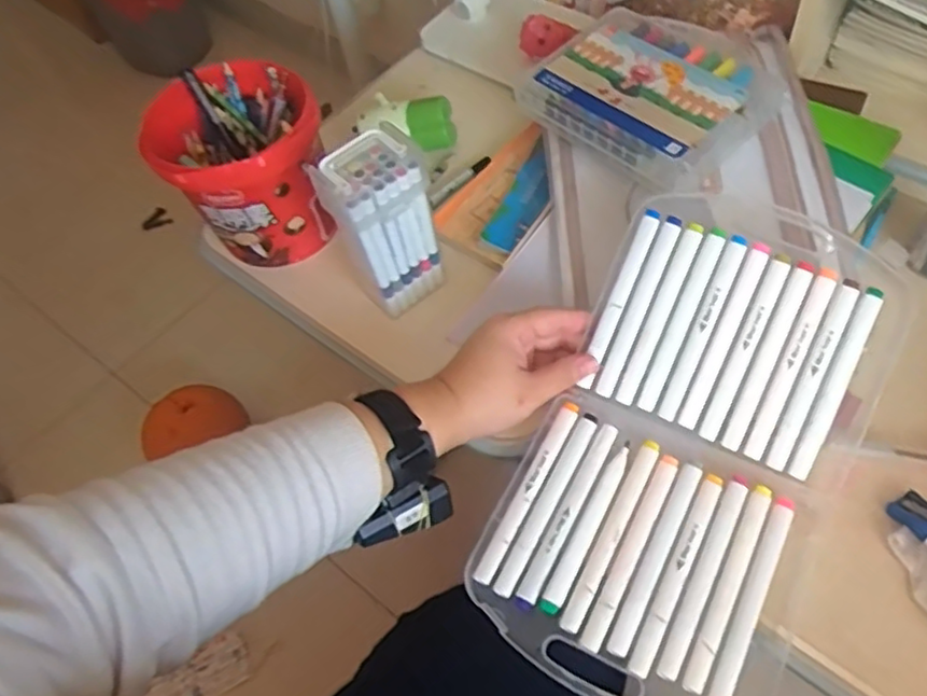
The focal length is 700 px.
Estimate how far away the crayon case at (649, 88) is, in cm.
59.5
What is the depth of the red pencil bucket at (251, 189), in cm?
60.1
